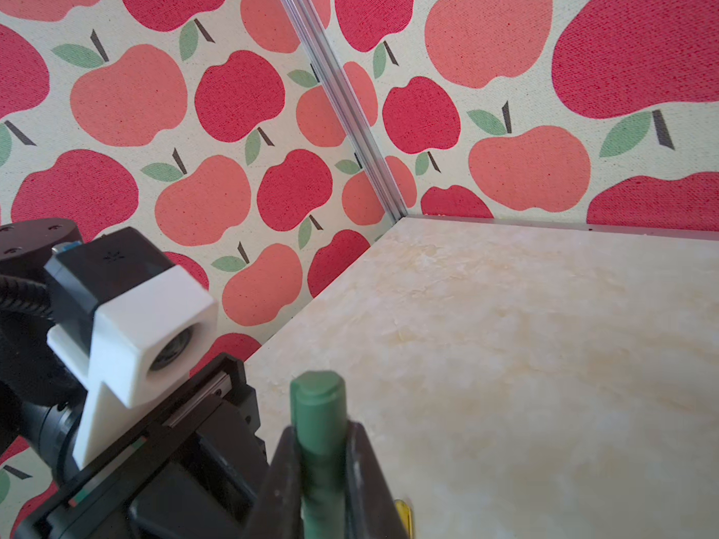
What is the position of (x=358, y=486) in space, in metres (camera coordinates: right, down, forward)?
(-0.001, 0.041, 0.073)

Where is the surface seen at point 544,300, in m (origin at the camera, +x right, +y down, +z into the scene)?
(0.216, 0.032, 0.442)

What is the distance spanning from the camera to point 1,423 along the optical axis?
17.8 cm

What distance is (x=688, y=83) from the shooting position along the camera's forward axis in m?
0.37

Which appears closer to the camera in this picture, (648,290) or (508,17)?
(648,290)

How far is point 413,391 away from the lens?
427 mm

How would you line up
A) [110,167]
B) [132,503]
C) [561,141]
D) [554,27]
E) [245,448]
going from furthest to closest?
[110,167], [561,141], [554,27], [245,448], [132,503]

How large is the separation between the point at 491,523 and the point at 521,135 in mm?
457

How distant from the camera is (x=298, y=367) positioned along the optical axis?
1.859ft

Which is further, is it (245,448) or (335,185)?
(335,185)

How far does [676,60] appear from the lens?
1.199ft

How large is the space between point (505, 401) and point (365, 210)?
548 mm

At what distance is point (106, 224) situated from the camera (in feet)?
1.79

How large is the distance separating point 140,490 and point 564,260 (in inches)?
19.50

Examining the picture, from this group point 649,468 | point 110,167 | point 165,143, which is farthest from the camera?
point 165,143

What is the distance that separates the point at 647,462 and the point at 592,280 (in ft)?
0.64

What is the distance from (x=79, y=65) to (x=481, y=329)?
0.71 metres

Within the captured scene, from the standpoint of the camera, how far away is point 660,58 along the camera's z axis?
372 mm

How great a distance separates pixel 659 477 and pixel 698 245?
248 millimetres

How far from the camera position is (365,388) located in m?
0.47

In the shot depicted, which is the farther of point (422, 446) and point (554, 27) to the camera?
point (554, 27)

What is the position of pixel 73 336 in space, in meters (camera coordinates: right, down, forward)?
(-0.096, 0.021, 0.107)

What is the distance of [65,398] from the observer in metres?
0.16
